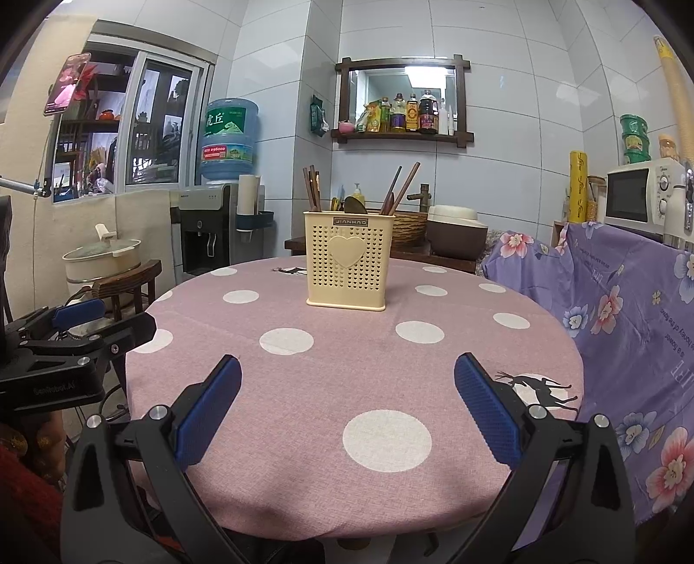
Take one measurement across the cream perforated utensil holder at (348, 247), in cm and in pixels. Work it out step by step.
True size ≈ 13.0 cm
Edges: (306, 257), (388, 263)
Size in the image = sqrt((388 - 306)^2 + (263 - 257)^2) = 82 px
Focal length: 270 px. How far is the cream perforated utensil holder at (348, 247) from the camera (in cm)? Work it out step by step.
Distance from the camera = focal length * true size / size in the image = 270 * 13.0 / 82 = 42.8 cm
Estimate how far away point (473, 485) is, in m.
0.130
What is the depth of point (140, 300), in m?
0.555
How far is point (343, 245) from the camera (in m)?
0.410
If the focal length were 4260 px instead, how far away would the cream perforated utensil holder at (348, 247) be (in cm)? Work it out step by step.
Distance from the camera = focal length * true size / size in the image = 4260 * 13.0 / 82 = 675.4 cm
